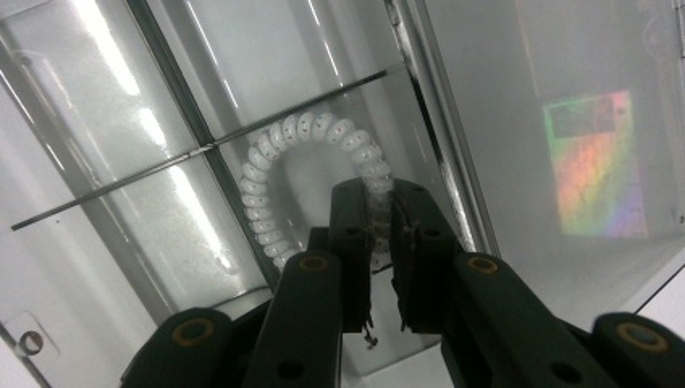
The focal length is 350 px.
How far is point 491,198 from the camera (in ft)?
0.472

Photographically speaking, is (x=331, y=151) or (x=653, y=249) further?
(x=653, y=249)

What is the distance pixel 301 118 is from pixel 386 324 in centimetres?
10.0

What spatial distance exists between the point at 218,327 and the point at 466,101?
11.6 cm

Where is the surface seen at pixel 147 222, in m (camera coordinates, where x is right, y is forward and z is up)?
(-0.071, 0.128, -0.010)

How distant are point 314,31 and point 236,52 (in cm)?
2.7

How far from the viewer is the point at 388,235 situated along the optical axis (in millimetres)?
103

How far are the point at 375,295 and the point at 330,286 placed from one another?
3.45 inches

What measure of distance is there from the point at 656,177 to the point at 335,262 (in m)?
0.161

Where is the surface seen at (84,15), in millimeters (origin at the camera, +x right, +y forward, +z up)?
(-81, 109, 56)

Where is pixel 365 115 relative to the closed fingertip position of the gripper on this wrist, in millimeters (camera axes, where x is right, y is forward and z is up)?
(0, 14, 37)

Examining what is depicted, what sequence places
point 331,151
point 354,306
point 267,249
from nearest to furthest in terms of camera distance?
point 354,306 → point 267,249 → point 331,151

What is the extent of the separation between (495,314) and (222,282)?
0.109m

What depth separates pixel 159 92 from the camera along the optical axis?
0.118 meters

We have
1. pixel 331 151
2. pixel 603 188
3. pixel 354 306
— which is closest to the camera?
pixel 354 306

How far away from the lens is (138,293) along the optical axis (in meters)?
0.134

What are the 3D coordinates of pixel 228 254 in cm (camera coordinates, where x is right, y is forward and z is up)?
(-4.3, 13.5, -2.3)

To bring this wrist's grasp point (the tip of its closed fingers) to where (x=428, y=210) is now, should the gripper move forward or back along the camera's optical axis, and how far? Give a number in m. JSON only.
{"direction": "back", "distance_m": 0.025}

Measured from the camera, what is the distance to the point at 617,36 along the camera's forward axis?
13.4cm

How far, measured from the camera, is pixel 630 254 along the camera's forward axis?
0.160 metres

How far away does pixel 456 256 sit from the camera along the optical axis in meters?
0.075

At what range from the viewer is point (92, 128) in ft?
0.387

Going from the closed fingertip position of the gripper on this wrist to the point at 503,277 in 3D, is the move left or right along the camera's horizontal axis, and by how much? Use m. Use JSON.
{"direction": "right", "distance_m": 0.022}

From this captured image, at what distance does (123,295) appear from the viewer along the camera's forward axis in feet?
0.442

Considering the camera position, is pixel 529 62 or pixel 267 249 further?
pixel 529 62

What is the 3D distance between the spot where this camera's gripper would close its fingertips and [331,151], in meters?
0.032

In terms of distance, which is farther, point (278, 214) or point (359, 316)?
point (278, 214)
